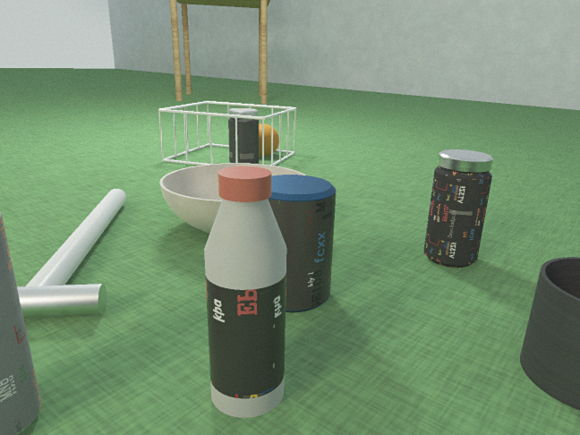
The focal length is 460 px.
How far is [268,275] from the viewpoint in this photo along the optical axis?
0.860ft

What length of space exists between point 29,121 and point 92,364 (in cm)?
130.6

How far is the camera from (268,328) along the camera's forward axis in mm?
274

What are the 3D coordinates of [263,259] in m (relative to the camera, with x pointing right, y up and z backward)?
(-0.015, -0.023, -0.258)

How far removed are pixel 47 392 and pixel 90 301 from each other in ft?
0.296

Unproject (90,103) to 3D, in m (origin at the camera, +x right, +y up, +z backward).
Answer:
(-0.798, 0.457, -1.915)

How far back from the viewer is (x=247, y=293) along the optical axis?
0.261 metres

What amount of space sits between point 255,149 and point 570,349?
2.385 ft

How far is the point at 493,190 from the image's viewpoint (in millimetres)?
822

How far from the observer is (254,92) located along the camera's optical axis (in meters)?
2.733

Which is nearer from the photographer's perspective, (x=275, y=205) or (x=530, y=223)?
(x=275, y=205)

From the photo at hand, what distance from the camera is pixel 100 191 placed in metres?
0.750

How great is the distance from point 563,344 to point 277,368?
0.191 m

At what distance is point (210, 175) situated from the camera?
674mm

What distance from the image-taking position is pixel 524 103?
2588 millimetres

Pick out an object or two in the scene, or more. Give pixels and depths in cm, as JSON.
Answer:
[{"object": "bottle", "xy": [245, 295], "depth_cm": 26.1}, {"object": "can", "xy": [305, 236], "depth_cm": 38.4}, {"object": "hammer", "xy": [63, 265], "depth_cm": 44.5}, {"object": "jar", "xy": [457, 207], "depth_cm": 47.8}]
